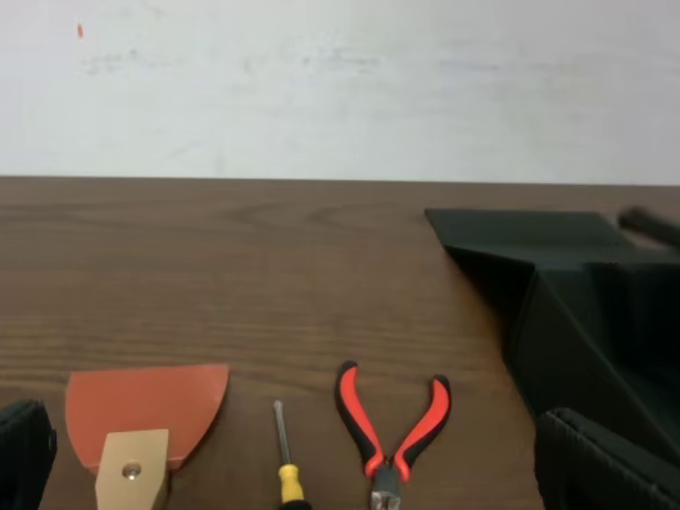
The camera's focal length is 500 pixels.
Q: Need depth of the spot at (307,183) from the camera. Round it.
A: 0.62 m
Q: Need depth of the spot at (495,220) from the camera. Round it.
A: 0.56 m
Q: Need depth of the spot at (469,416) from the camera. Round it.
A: 0.32 m
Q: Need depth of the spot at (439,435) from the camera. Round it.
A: 0.31 m
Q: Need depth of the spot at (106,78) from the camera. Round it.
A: 0.58 m
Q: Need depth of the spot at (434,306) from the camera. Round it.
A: 0.42 m
